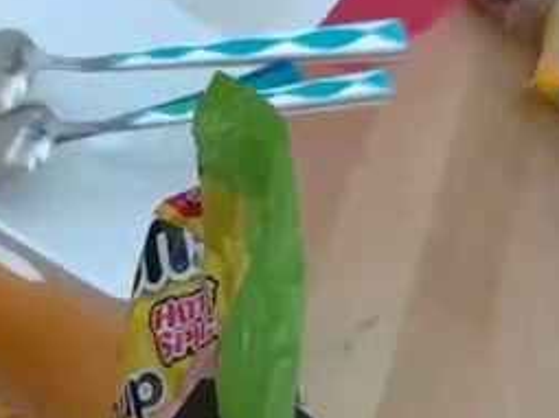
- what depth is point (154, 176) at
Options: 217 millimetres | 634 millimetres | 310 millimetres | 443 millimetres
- 310 millimetres
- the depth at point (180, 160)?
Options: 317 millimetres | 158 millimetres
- 317 millimetres
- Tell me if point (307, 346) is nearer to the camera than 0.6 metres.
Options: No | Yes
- Yes
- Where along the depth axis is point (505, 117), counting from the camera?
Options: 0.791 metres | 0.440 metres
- 0.440 metres
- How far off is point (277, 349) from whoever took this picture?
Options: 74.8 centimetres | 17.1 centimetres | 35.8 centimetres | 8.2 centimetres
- 8.2 centimetres
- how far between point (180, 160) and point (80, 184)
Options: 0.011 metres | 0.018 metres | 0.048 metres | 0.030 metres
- 0.048 metres
